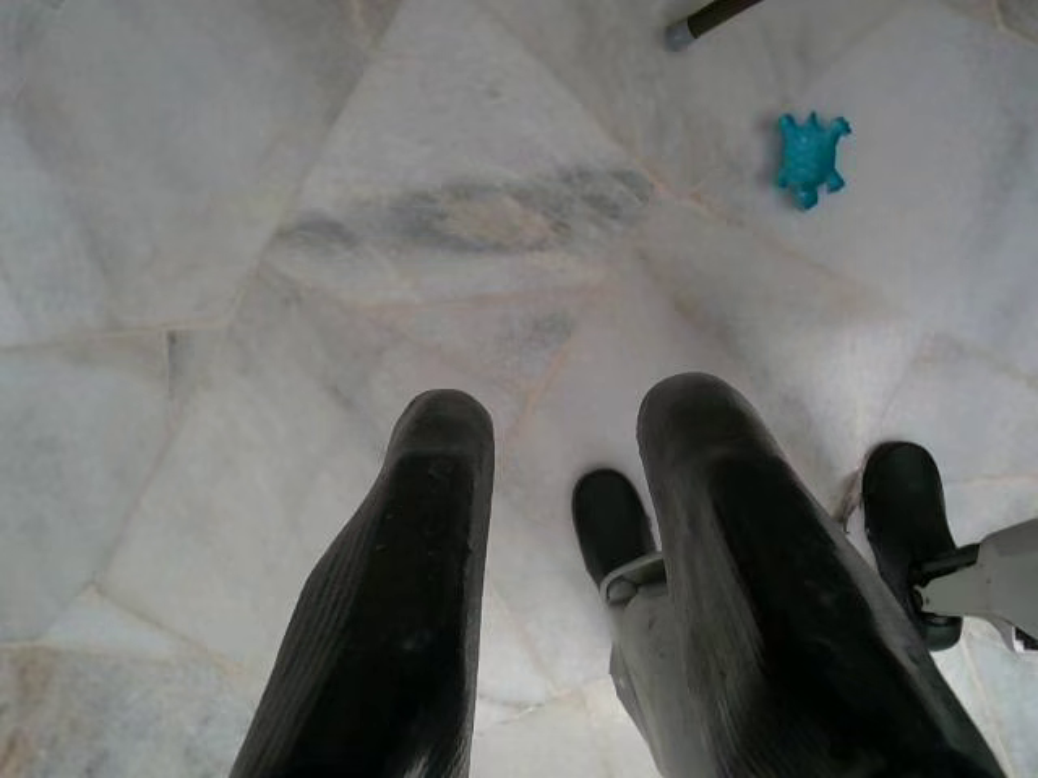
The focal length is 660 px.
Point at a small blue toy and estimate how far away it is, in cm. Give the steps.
Position in the image: (808, 145)
Edges: (810, 208), (815, 113)
Size in the image = √((815 − 810)² + (208 − 113)²) = 95 px
Physical size ≈ 9.0 cm
Depth = focal length × physical size ÷ size in the image = 660 × 9.0 ÷ 95 = 62.5 cm
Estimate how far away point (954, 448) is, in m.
0.631
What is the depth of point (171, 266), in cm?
66.9
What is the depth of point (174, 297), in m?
0.668
